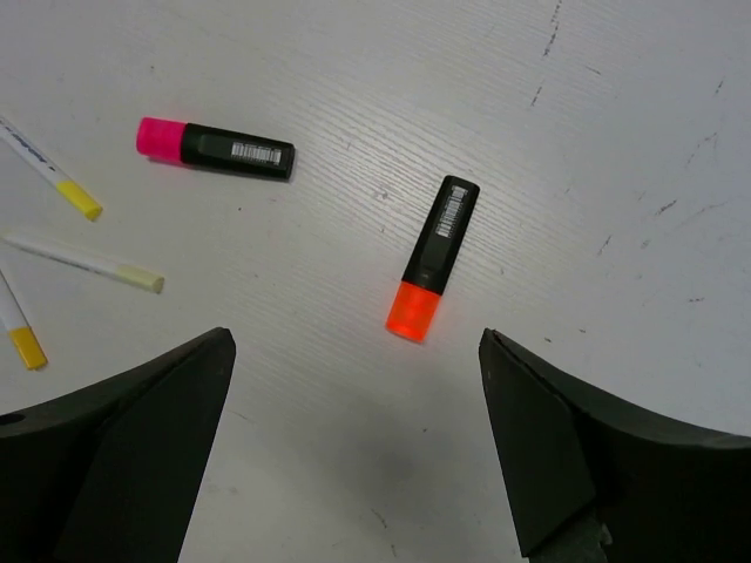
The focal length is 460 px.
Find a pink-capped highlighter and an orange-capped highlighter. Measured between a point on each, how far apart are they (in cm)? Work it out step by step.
Pink-capped highlighter: pixel (173, 141), depth: about 30.2 cm
Orange-capped highlighter: pixel (437, 249), depth: about 28.7 cm
Offset across the image: about 18.7 cm
Depth offset = 30.2 - 28.7 = 1.5 cm
Straight-line distance = sqrt(offset across the image^2 + depth offset^2) = sqrt(18.7^2 + 1.5^2) = 18.8 cm
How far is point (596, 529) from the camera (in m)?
0.075
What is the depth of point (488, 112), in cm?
29.5
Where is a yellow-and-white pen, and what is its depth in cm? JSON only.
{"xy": [12, 135], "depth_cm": 33.2}
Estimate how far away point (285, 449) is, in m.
0.312
